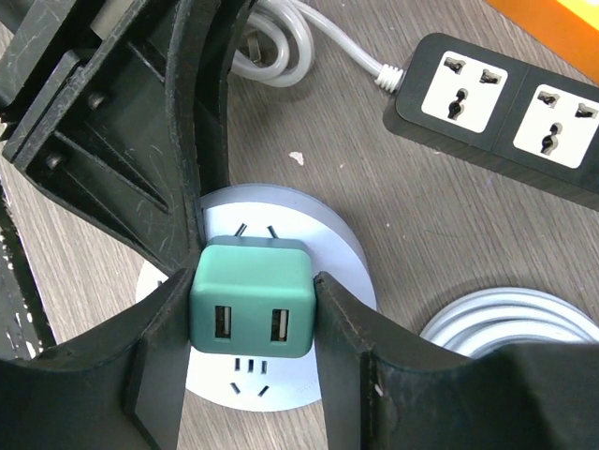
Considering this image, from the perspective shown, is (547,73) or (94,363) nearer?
(94,363)

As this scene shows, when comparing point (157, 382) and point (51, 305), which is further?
point (51, 305)

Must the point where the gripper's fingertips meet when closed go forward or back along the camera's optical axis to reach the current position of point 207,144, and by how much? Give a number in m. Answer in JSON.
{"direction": "forward", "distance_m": 0.028}

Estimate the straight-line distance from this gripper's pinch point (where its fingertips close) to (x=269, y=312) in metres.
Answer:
0.027

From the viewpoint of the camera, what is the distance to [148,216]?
153 mm

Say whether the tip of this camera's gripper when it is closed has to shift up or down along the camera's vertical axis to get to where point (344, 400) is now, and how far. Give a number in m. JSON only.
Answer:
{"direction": "down", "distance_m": 0.019}

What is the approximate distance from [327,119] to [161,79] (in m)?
0.136

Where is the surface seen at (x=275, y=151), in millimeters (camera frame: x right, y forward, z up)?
(-15, 250, 45)

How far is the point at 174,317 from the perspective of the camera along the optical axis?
0.105 metres

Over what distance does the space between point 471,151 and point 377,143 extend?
0.168ft

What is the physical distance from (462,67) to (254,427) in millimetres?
236

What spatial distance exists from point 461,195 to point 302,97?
0.111 metres

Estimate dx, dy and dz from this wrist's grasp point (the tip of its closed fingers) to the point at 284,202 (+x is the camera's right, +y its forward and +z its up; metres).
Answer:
(0.011, 0.017, 0.029)

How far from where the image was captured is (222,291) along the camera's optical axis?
0.122 meters

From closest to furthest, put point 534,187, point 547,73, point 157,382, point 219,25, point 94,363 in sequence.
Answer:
1. point 94,363
2. point 157,382
3. point 219,25
4. point 547,73
5. point 534,187

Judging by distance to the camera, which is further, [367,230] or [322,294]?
[367,230]

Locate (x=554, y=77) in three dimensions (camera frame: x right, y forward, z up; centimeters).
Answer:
(12.7, 21.6, 7.4)

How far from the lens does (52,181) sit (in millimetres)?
141

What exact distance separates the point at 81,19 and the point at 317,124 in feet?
0.497

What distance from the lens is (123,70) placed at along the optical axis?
0.130 metres

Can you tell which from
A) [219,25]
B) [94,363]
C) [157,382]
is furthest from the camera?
[219,25]

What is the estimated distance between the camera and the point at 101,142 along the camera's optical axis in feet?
0.462

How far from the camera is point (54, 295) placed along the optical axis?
251 mm

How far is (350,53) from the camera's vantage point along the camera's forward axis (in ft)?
0.763

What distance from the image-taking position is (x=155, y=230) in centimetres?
15.6

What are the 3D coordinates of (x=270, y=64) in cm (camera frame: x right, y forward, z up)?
(-1.7, 22.4, 8.9)

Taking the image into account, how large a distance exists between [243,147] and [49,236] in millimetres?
142
